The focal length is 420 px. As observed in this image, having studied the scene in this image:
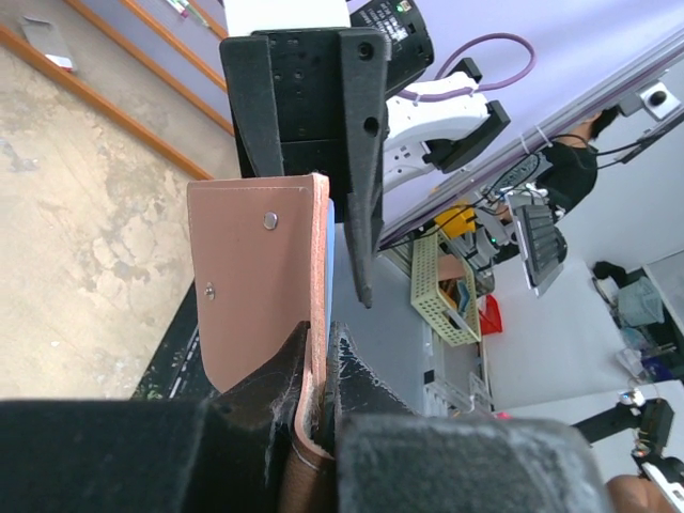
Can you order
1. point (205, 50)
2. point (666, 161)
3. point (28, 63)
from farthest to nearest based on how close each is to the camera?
point (666, 161)
point (205, 50)
point (28, 63)

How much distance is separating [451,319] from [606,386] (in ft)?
7.840

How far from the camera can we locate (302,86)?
0.188 metres

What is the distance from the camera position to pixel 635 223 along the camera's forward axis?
2953 millimetres

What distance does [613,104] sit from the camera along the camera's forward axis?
28.92 inches

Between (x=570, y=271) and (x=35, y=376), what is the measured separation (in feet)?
11.722

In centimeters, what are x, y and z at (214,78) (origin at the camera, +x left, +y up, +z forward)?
(19.9, 27.1, 61.6)

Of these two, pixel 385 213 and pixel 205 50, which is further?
pixel 385 213

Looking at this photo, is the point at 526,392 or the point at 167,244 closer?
the point at 167,244

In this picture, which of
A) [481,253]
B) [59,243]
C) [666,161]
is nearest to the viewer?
[59,243]

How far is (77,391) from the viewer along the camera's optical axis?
43.0cm

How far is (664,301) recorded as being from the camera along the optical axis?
9.678 feet

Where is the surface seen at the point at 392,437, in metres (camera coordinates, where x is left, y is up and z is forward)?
(-0.004, -0.015, 0.036)

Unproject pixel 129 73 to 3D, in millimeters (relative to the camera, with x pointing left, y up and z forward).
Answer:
(370, 318, 699)

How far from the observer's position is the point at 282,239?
0.460ft

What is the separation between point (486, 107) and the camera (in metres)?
0.473

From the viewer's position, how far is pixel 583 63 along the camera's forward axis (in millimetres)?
715

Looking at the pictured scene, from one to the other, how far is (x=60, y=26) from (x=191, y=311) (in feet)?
1.604

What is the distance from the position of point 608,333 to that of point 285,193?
3.396 meters

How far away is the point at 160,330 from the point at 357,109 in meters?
0.452

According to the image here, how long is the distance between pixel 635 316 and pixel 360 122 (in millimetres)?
3588

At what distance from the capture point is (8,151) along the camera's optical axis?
493 mm

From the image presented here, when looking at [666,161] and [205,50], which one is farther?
[666,161]
